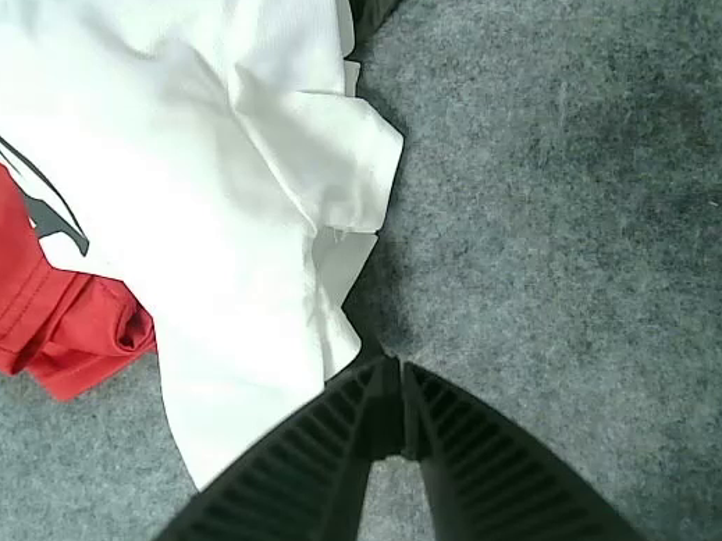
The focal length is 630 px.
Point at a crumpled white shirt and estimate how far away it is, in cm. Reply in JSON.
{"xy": [201, 173], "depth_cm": 21.0}
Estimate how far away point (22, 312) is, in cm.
27.4
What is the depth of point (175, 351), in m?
0.25
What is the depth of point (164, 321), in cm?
22.9
